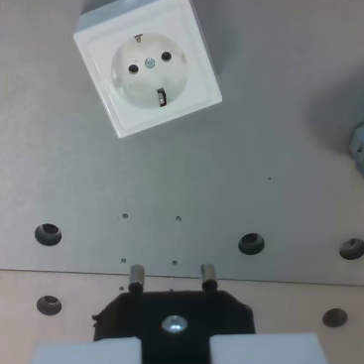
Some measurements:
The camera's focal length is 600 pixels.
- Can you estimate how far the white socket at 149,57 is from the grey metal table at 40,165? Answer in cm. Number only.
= 11.2
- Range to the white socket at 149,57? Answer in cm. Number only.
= 32.3
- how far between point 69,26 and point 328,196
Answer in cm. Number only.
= 20.0
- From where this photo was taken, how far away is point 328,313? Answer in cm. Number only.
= 45.2
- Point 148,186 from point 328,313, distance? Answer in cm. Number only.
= 17.2
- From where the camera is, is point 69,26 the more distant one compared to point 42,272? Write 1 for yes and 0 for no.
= 0
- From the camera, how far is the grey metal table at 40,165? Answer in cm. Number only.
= 38.6
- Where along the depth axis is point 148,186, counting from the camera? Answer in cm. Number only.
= 39.6
